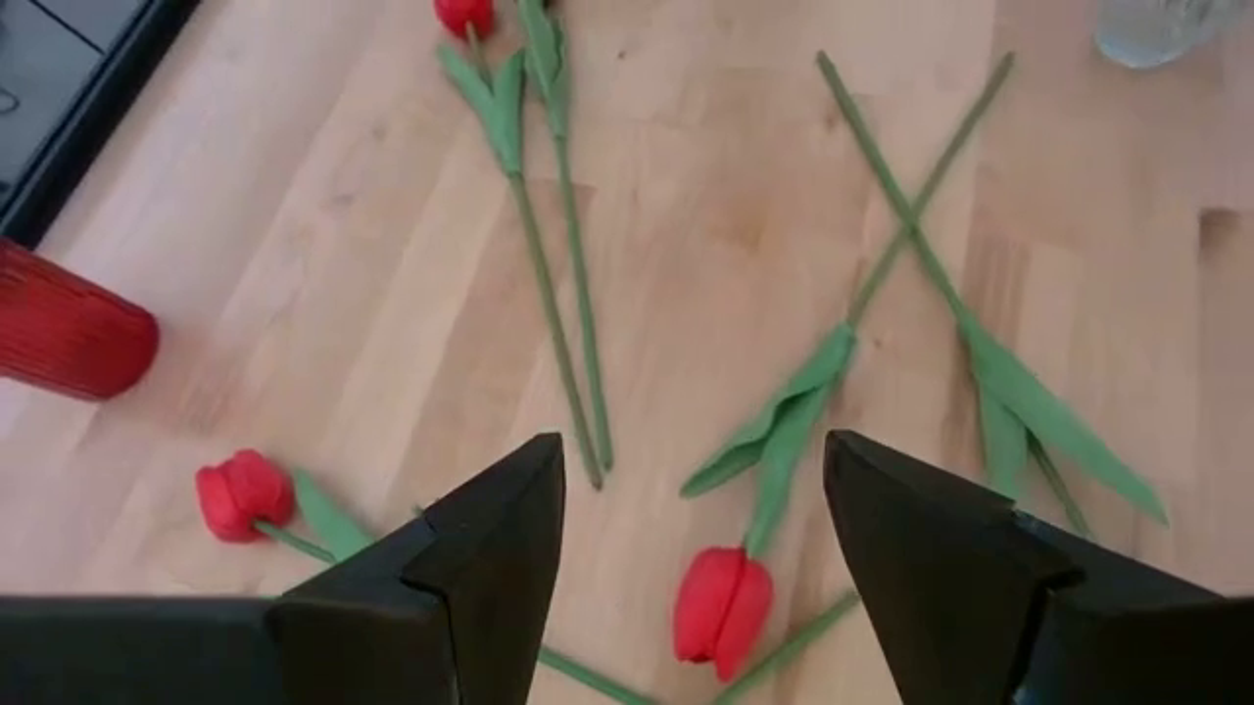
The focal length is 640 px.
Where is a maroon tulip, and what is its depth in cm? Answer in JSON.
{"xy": [725, 590], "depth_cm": 23.2}
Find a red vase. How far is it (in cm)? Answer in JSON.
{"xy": [81, 335], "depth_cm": 31.5}
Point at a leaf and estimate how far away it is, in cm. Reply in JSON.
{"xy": [825, 365], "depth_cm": 27.6}
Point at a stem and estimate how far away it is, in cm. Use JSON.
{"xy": [516, 177], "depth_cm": 35.4}
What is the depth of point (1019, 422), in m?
0.252
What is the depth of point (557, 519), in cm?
10.1
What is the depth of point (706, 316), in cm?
30.6
